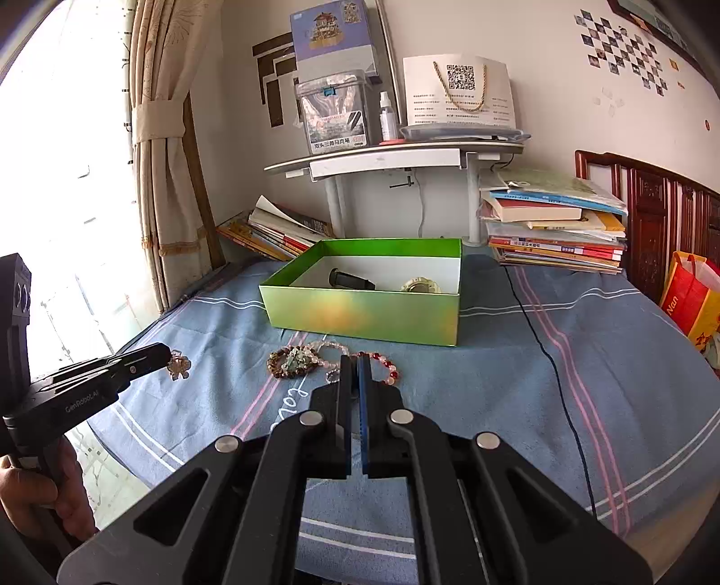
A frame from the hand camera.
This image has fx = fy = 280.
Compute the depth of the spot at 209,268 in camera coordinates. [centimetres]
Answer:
63.2
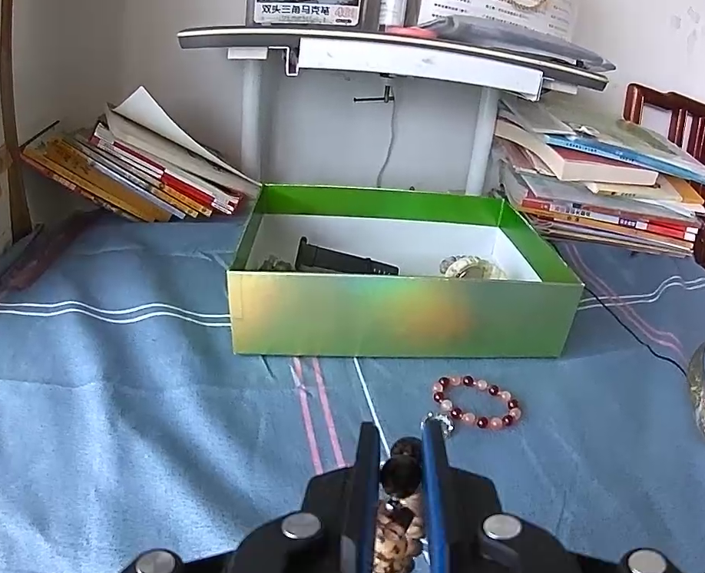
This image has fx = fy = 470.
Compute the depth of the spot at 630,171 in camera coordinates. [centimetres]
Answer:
53.3
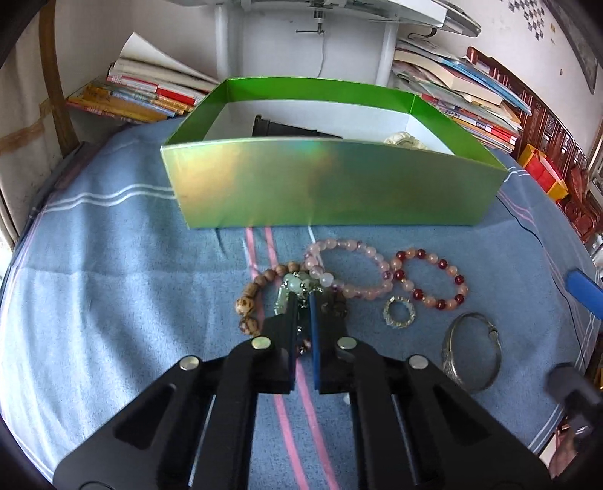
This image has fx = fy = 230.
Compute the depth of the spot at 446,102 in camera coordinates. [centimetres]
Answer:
30.6
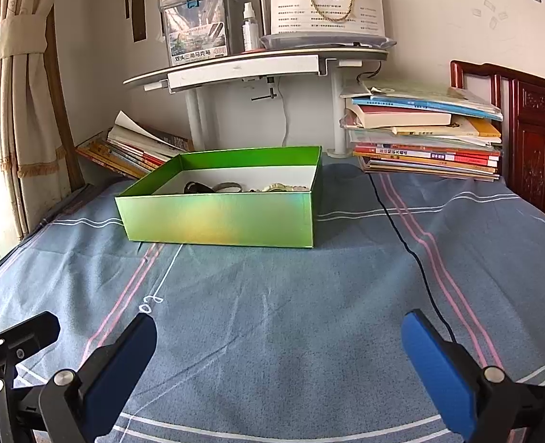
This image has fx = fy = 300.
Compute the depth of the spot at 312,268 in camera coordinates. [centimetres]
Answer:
31.9
